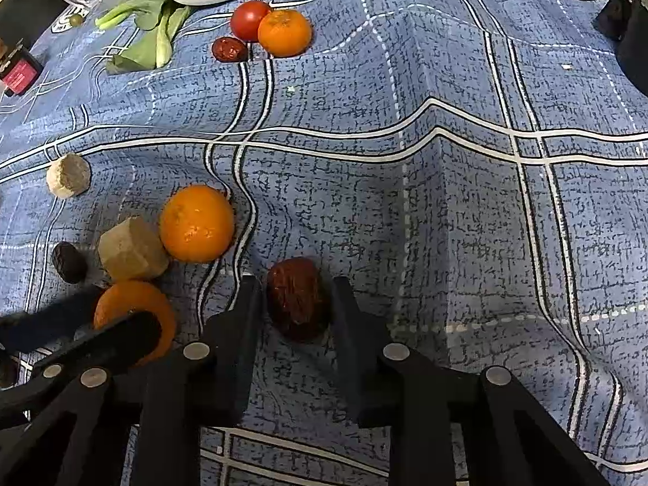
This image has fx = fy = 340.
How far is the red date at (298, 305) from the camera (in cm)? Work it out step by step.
Actual size ≈ 3.1 cm
Opposite edges: (289, 258), (306, 341)
Size in pixels = √((306 − 289)² + (341 − 258)²) = 85 px
Distance from the camera = focal length × actual size / size in pixels = 340 × 3.1 / 85 = 12.4 cm
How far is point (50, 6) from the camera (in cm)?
90.4
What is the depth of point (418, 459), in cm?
4.4
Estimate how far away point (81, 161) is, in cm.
19.9
